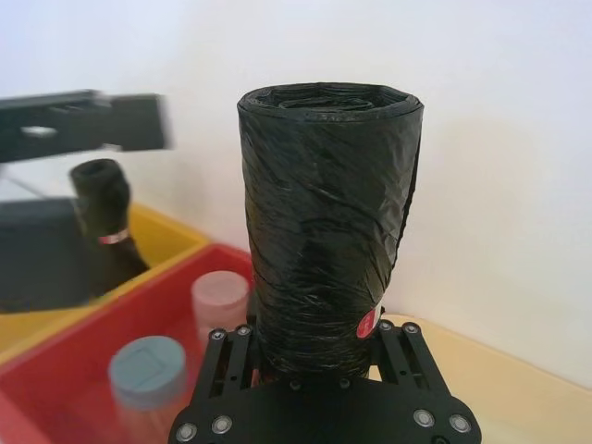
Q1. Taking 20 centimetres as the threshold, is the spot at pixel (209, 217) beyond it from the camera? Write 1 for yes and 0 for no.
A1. 1

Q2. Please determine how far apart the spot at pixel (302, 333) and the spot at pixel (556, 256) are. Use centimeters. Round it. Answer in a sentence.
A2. The distance of the spot at pixel (302, 333) from the spot at pixel (556, 256) is about 23 centimetres.

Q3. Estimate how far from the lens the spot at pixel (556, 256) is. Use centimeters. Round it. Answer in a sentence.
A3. From the viewpoint of this photo, the spot at pixel (556, 256) is 25 centimetres away.

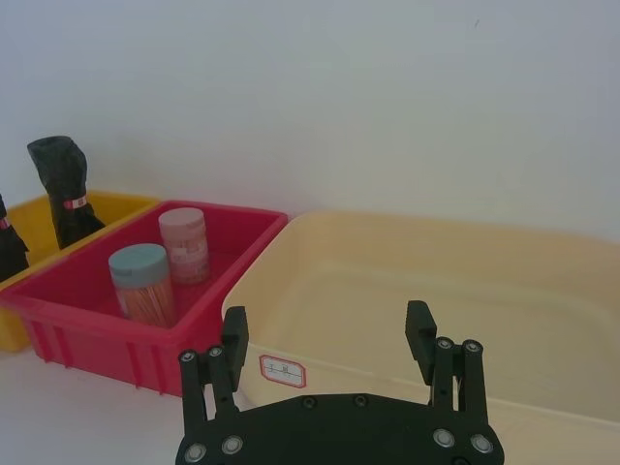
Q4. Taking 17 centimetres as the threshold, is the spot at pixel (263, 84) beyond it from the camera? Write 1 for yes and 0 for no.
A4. 1

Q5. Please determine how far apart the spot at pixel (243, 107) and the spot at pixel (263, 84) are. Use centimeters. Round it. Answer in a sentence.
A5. The distance of the spot at pixel (243, 107) from the spot at pixel (263, 84) is about 4 centimetres.

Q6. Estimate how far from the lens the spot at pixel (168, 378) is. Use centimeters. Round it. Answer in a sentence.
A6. From the viewpoint of this photo, the spot at pixel (168, 378) is 30 centimetres away.

